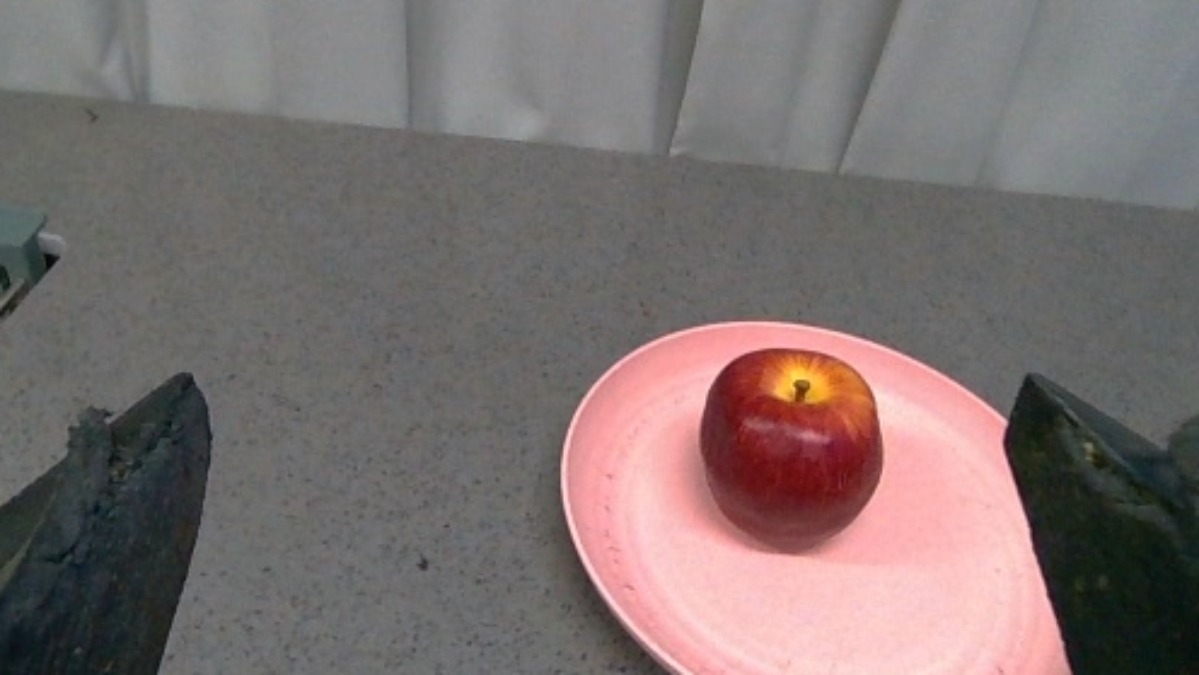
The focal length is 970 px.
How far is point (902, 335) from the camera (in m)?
0.570
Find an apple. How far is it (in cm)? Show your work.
Location: (789, 422)
Edge pixels: (791, 349), (791, 547)
Apparent size = 547 - 349 = 198 px
Real size: about 8.4 cm
Depth = focal length * real size / apparent size = 970 * 8.4 / 198 = 41.2 cm
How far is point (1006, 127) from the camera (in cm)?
71.0
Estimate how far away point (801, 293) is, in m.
0.598
